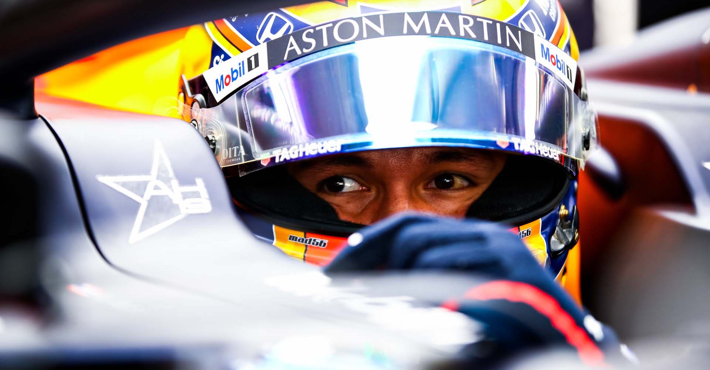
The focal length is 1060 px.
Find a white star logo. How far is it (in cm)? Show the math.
Location: (158, 197)
Endpoints: (96, 177), (211, 204)
Size in pixels = sqrt((211 - 96)^2 + (204 - 177)^2) = 118 px
Physical size ≈ 6.2 cm
Distance from the camera = focal length * physical size / size in pixels = 1060 * 6.2 / 118 = 55.7 cm
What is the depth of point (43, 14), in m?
0.479
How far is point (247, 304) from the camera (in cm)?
49.9
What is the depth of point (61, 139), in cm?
56.2
